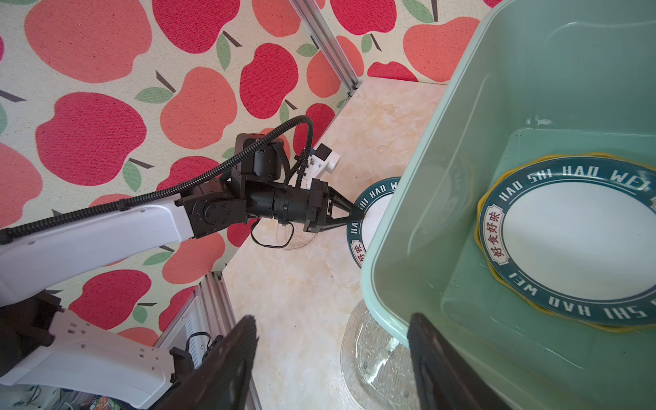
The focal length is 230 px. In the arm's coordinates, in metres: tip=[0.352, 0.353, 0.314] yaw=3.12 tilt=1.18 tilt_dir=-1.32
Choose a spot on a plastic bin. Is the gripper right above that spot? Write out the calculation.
Plastic bin: pixel (552, 89)
Going straight down, the gripper lands at: (456, 357)
Gap right in the picture ≈ 0.214 m
Gap up in the picture ≈ 0.267 m
Picture right, in the arm's axes = (cos(yaw), sin(yaw)) = (cos(3.12), sin(3.12)) = (-1.000, 0.022)
Picture up, in the arm's axes = (-sin(yaw), cos(yaw)) = (-0.022, -1.000)
Move = gap right * picture right + gap up * picture up = 0.214 * (-1.000, 0.022) + 0.267 * (-0.022, -1.000) = (-0.220, -0.262) m
Goal = tip + move = (0.352, 0.353) + (-0.220, -0.262) = (0.132, 0.091) m
Length of the move = sqrt((-0.220)^2 + (-0.262)^2) = 0.342 m
Lined up (within 0.02 m)? 0.342 >= 0.02, so no
